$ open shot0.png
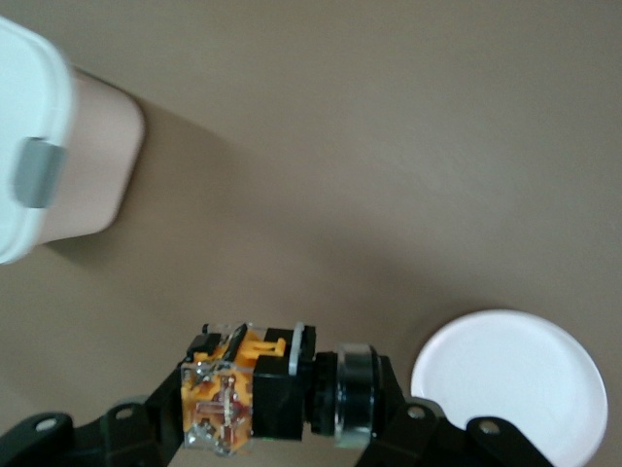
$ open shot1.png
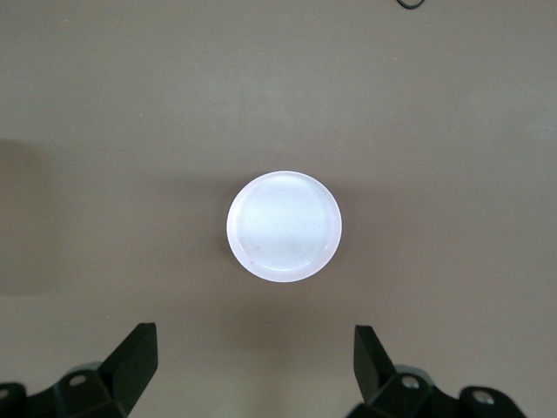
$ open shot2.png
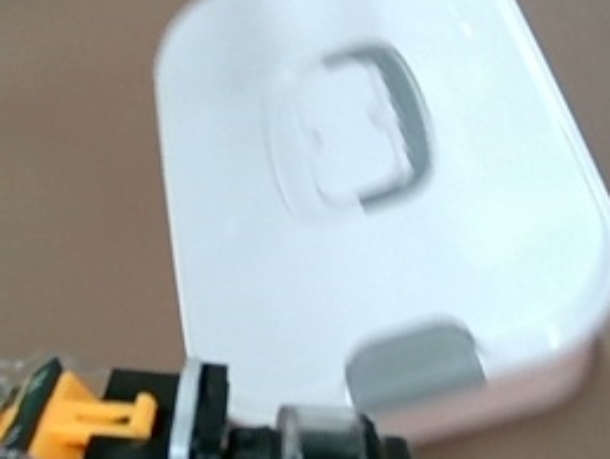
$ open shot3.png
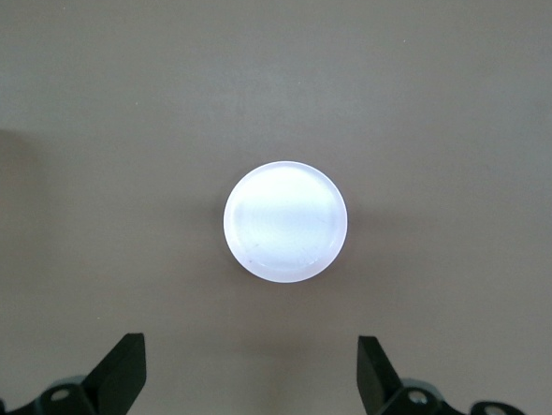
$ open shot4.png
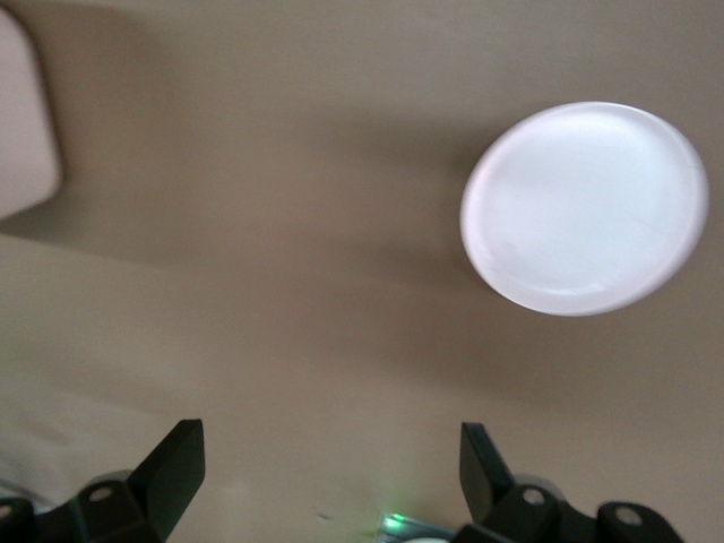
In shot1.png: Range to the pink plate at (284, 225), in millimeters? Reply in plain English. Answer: About 554 mm from the camera.
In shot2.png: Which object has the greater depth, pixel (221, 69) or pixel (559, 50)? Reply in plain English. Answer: The farther one is pixel (559, 50).
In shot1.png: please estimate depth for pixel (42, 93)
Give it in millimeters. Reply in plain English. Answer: Its depth is about 506 mm.
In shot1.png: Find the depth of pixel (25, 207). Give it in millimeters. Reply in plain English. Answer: That's 538 mm.
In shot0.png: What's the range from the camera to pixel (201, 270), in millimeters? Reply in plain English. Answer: Somewhere near 490 mm.
